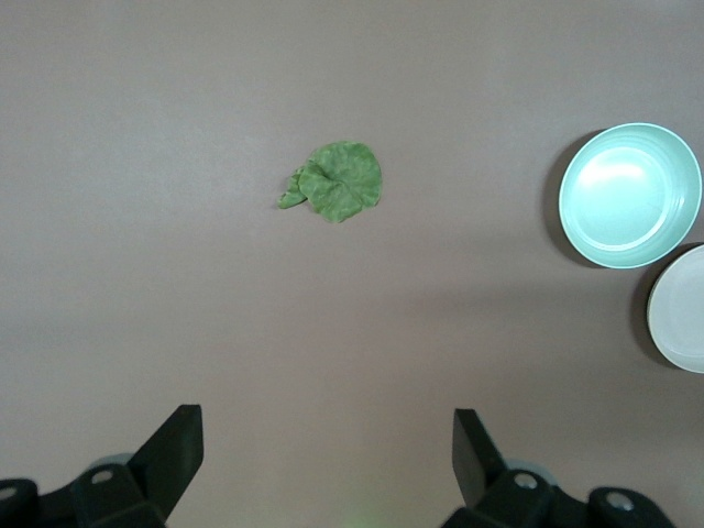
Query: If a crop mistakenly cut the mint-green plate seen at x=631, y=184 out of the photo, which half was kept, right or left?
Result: Left.
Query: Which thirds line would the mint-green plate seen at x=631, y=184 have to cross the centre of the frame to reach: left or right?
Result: Left.
